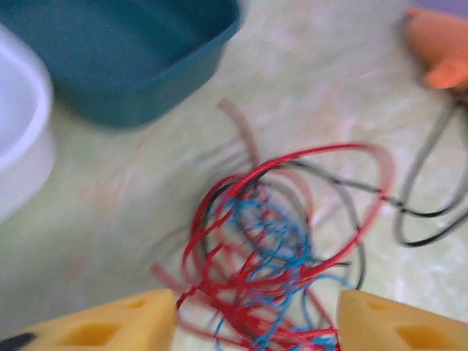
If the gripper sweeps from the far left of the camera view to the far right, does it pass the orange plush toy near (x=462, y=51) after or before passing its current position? after
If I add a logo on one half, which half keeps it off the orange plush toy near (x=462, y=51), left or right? left
